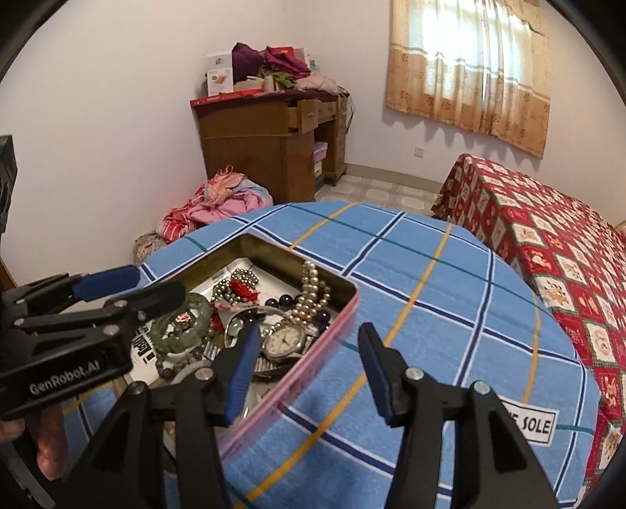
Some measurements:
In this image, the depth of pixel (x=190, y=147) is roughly 110.7 cm.
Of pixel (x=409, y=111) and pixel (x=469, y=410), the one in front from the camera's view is pixel (x=469, y=410).
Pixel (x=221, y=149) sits 115.4 cm from the camera.
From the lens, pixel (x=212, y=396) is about 6.8 cm away.
